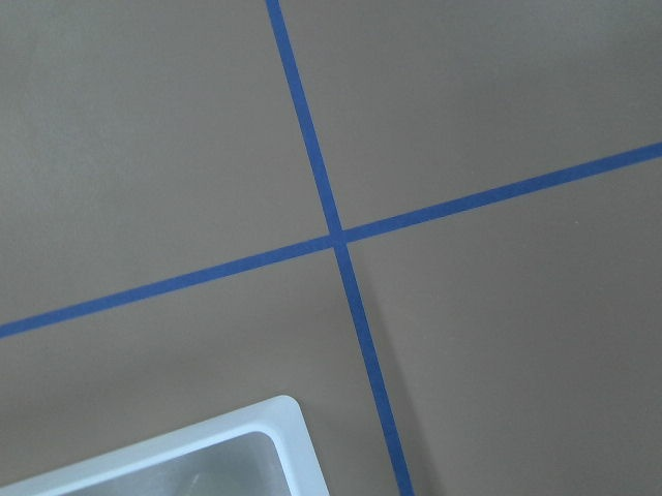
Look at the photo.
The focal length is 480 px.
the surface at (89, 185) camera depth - 37.6 cm.
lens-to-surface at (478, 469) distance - 34.2 cm.
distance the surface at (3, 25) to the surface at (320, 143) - 27.9 cm.
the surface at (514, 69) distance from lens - 35.0 cm.
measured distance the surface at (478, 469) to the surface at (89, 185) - 36.1 cm.
